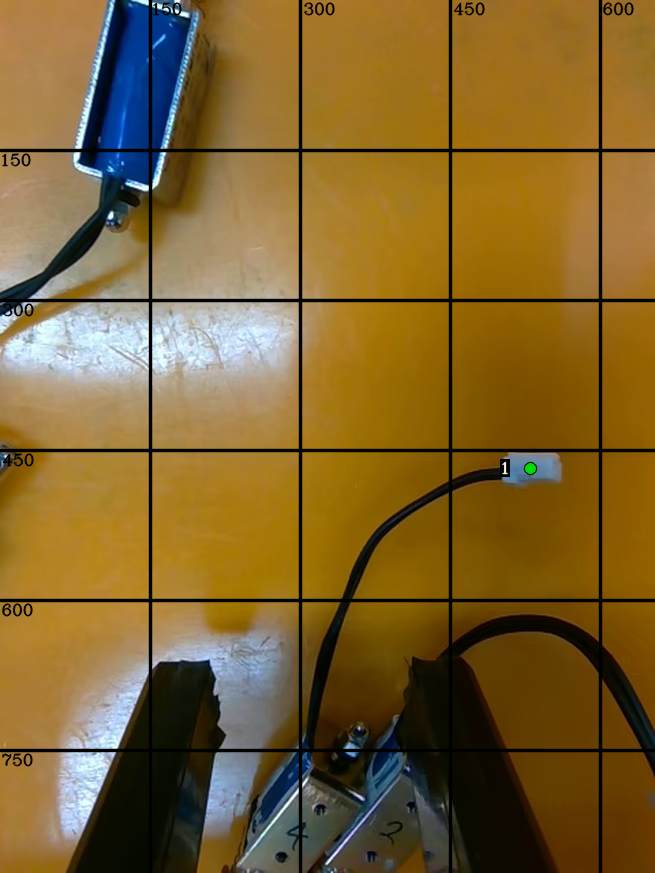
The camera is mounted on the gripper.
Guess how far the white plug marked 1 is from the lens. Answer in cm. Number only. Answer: 11.0
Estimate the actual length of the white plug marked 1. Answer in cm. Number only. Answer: 1.2
